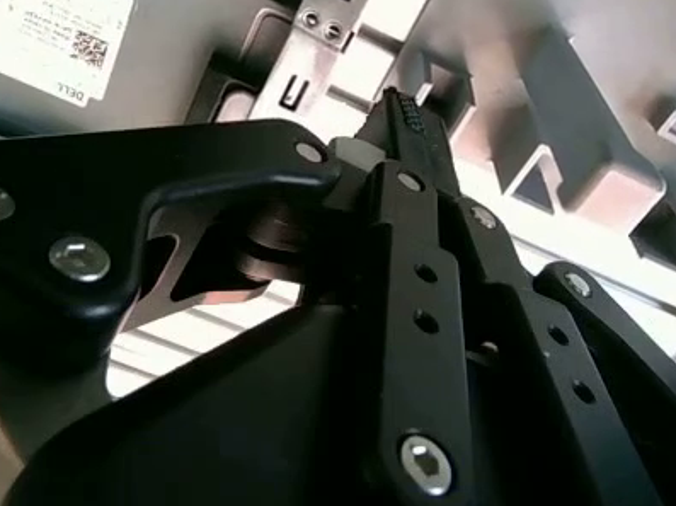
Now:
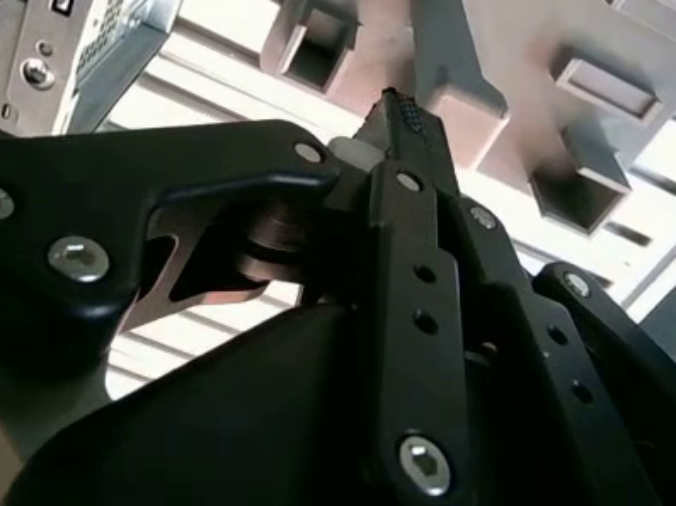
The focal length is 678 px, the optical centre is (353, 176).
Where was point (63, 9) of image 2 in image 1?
[290, 104]
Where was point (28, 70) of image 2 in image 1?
hidden
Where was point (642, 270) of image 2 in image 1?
out of view
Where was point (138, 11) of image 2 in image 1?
hidden
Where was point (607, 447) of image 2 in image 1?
on the gripper
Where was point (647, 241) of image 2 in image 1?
out of view
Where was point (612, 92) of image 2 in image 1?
out of view
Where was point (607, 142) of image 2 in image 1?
out of view
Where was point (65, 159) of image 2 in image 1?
on the gripper
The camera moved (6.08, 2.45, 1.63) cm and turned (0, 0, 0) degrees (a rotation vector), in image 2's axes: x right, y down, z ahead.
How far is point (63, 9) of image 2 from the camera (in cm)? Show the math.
Match in image 1: (290, 104)
Lens distortion: small
Without the rotation = (290, 104) rotated by (0, 0, 0) degrees = (290, 104)
Disparity in x = 290 - 63 = 227 px
Pixels from centre = 290 - 353 = -63 px
Depth = (focal length * move right - pixels from centre * move ahead) / disparity = (678 * 6.08 - (-63) * 1.63) / 227 = (4122.24 - (-102.69)) / 227 = 4224.93 / 227 = 18.6 cm
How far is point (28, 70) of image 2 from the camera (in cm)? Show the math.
Match in image 1: hidden, so can't triangulate
Estimated depth: about 19.5 cm
